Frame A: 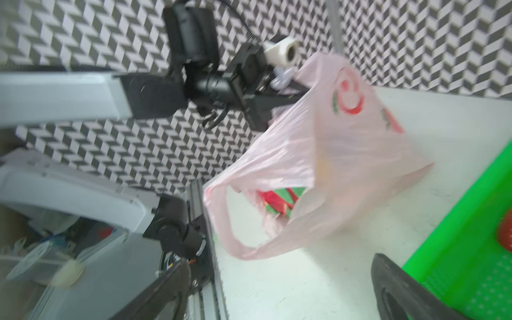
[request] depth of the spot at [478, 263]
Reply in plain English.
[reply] Roughly 228 mm.
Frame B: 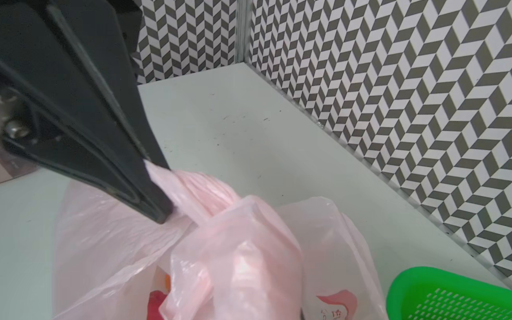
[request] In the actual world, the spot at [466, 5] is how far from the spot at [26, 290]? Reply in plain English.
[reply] About 683 mm apart.
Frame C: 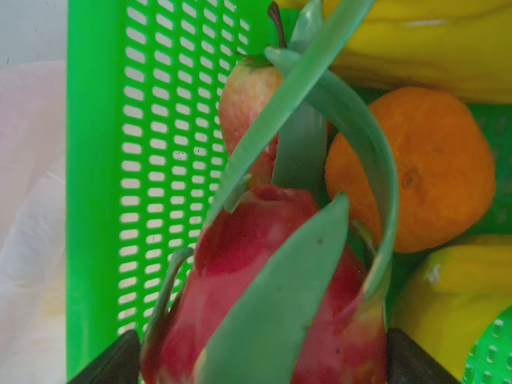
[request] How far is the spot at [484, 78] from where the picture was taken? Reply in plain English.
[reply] Roughly 83 mm from the viewpoint.
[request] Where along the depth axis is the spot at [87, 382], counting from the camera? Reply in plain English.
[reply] It's 65 mm away.
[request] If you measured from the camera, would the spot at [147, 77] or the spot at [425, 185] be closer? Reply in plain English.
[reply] The nearer one is the spot at [425, 185].
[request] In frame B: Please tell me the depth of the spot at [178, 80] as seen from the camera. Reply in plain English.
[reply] It's 710 mm away.
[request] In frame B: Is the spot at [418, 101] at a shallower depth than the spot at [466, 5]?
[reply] No
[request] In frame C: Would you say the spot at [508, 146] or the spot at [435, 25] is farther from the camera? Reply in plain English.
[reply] Looks like the spot at [508, 146].
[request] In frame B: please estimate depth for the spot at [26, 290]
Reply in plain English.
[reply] Somewhere near 332 mm.
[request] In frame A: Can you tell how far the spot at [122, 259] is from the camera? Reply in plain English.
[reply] Around 528 mm.
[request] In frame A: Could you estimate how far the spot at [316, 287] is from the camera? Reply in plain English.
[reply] 290 mm or so.
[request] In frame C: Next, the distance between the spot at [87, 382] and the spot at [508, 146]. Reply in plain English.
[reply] My estimate is 169 mm.
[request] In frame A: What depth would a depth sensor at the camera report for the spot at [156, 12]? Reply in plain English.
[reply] Estimated at 474 mm.
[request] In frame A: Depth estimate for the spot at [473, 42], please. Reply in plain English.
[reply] Roughly 400 mm from the viewpoint.
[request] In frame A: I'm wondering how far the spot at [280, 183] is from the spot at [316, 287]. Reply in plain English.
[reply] roughly 214 mm
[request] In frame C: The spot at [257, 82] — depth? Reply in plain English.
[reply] I'd say 108 mm.
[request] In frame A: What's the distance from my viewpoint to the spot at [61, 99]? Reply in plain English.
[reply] 233 mm from the camera.
